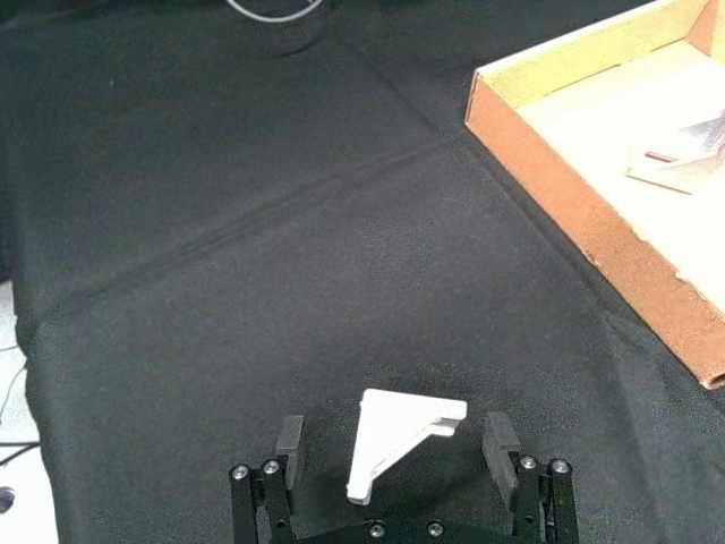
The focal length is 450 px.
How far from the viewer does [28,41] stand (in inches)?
12.91

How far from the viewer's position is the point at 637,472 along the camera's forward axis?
18.9cm

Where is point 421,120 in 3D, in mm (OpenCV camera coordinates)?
(40, -100, 292)

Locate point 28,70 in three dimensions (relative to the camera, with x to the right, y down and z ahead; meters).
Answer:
(-0.236, -0.143, 0.313)

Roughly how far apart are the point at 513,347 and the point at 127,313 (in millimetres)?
194

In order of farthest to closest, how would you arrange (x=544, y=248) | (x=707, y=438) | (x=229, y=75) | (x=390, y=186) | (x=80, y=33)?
(x=80, y=33), (x=229, y=75), (x=390, y=186), (x=544, y=248), (x=707, y=438)

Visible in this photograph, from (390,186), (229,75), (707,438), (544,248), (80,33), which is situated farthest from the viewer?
(80,33)

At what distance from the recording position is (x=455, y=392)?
0.206 m

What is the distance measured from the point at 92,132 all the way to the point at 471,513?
0.309m

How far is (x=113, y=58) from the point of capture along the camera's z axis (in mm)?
321

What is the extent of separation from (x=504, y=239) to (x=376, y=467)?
0.144 m

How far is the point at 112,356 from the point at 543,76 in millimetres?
298

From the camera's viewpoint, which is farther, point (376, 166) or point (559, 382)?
point (376, 166)

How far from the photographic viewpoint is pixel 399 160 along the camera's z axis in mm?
275

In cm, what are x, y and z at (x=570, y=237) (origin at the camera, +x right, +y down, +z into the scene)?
(11.4, -2.0, 24.4)

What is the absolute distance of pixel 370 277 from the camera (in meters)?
0.236

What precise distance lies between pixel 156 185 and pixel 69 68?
0.136 metres

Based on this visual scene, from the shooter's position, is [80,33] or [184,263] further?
[80,33]

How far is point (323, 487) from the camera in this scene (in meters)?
0.187

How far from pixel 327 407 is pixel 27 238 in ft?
0.640

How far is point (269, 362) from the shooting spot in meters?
0.214

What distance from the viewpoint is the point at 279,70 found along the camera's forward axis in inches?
12.43

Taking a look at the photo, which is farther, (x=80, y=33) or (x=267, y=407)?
(x=80, y=33)
